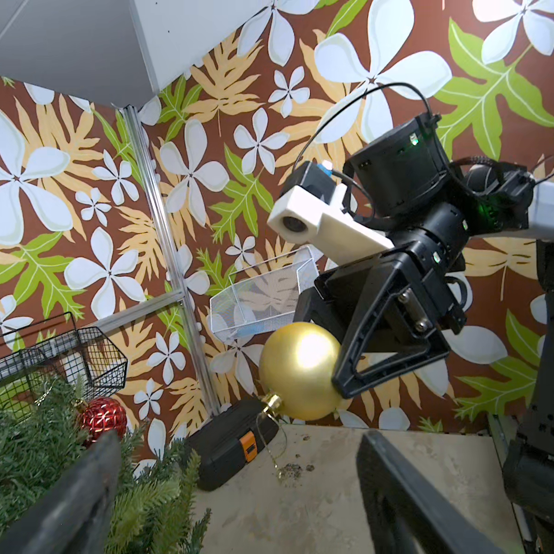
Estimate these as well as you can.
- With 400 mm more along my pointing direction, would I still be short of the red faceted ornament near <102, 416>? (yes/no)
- no
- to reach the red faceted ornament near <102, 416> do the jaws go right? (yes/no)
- no
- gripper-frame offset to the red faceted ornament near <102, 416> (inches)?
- 5.6 in left, then 7.0 in down, then 6.3 in forward
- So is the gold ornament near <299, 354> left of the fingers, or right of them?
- right
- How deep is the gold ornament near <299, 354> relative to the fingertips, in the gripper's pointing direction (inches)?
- 3.2 in
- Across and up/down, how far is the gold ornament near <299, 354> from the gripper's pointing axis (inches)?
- 1.4 in right, then 1.3 in down
